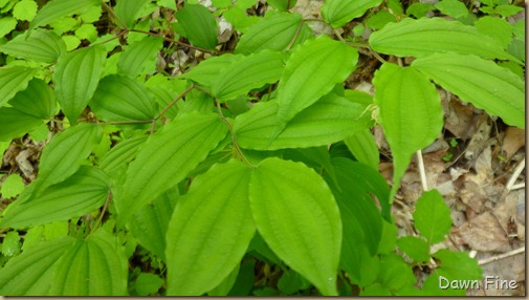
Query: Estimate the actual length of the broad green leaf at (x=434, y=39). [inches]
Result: 4.3
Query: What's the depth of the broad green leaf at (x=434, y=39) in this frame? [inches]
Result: 19.4
